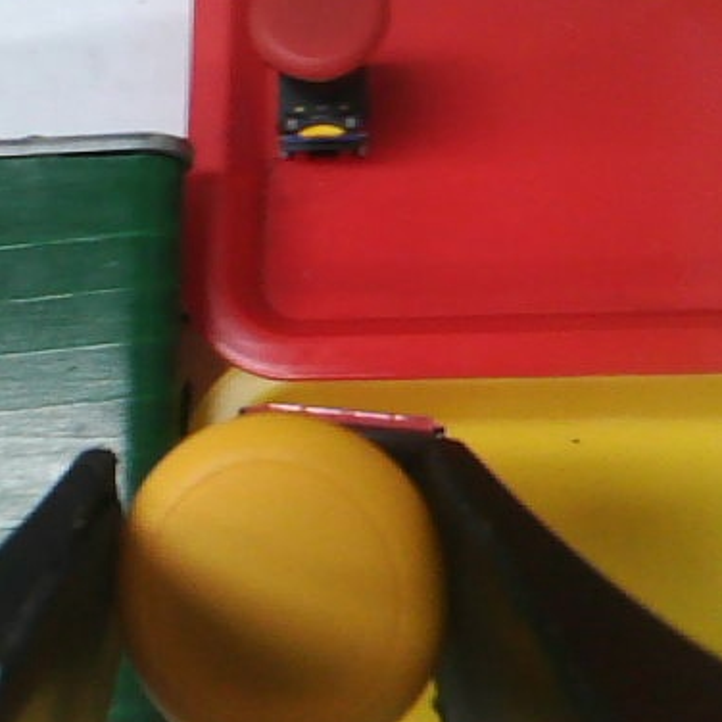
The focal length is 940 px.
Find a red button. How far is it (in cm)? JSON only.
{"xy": [317, 24], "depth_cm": 26.3}
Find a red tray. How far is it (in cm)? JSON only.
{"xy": [625, 169], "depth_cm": 32.3}
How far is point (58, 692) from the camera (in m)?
0.08
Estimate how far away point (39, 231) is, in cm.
26.1
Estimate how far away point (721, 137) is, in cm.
32.4
